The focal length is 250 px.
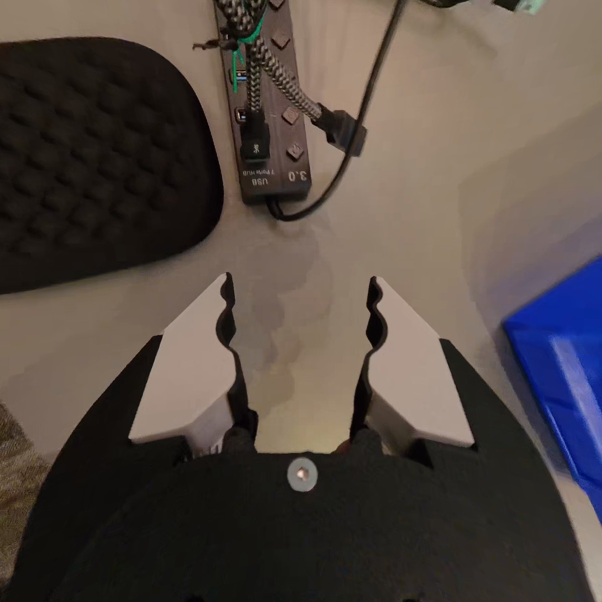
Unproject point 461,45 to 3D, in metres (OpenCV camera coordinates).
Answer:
(0.124, -0.197, 0.195)

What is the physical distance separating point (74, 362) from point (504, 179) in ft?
1.138

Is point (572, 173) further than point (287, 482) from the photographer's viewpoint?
Yes

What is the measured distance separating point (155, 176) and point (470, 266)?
0.237 m

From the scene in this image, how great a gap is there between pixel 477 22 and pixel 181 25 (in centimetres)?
22.0

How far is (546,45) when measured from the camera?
0.679 feet

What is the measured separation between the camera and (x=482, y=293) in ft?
0.694

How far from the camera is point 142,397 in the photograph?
0.224 ft

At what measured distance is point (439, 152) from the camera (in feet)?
0.649

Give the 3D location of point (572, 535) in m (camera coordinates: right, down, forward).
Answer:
(0.049, 0.042, 0.046)

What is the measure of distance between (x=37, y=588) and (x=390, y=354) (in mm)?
87

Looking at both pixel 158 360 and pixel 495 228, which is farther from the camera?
pixel 495 228

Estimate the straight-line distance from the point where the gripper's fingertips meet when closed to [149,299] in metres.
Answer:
0.104

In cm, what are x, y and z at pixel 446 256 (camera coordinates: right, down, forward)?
(11.7, -3.6, 20.4)

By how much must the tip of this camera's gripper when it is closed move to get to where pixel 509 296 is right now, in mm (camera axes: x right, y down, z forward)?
(178, 11, 63)

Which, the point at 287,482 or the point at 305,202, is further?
the point at 305,202

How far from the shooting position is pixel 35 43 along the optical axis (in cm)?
13.6

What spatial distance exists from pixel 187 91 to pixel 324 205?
10.8 cm

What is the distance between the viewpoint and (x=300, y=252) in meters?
0.185

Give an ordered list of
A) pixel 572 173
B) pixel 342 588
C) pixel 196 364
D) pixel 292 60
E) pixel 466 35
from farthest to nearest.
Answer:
pixel 572 173 → pixel 466 35 → pixel 292 60 → pixel 196 364 → pixel 342 588

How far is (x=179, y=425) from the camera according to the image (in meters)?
0.062

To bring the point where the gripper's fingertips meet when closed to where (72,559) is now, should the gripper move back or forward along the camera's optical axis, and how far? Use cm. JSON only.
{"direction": "back", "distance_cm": 11.0}

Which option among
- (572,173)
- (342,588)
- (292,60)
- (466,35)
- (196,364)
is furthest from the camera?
(572,173)

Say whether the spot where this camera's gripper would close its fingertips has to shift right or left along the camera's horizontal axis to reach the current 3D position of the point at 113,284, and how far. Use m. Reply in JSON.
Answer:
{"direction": "left", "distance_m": 0.123}

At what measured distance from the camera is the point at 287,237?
0.183 metres

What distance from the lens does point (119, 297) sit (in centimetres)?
16.6

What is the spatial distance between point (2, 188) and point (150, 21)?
0.136 m
